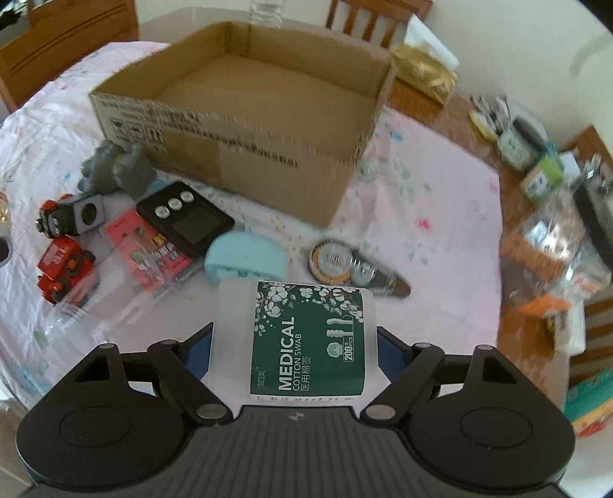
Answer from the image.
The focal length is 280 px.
> What is the depth value of pixel x=497, y=58?
Approx. 28.8 inches.
> which of pixel x=164, y=313 and pixel x=245, y=342 does the camera see from farther away
Pixel x=164, y=313.
> In this picture, how far from the camera is pixel x=426, y=64?
Approx. 14.5 inches.
